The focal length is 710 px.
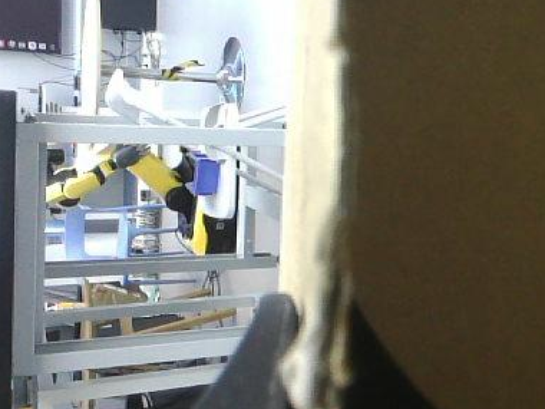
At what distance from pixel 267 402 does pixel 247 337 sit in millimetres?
17

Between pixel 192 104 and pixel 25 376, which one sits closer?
pixel 25 376

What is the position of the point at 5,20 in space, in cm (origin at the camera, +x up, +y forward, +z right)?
(136.3, 528.1, -197.2)

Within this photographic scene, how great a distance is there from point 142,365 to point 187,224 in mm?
1912

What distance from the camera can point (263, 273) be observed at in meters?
3.20

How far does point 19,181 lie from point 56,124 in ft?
0.53

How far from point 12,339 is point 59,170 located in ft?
6.15

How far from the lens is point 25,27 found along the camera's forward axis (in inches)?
209.97

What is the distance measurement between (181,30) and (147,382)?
125.55 inches

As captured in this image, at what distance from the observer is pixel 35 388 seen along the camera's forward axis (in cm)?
196.0

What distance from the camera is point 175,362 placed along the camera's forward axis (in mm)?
2062

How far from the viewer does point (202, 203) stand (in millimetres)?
2846

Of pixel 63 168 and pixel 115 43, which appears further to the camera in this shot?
pixel 115 43

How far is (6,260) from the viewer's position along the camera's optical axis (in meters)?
1.75

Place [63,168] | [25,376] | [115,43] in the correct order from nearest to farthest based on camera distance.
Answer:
[25,376], [63,168], [115,43]

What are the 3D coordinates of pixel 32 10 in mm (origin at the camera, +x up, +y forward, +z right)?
(1452, 5322, -1791)

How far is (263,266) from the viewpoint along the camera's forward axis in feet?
10.18

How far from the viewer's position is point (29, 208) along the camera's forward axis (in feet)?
5.78

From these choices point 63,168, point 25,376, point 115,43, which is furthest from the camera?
point 115,43

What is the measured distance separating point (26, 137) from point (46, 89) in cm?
387.5

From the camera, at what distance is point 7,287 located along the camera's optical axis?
176.2cm

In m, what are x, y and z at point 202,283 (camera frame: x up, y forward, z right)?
(-0.475, 4.356, -0.419)
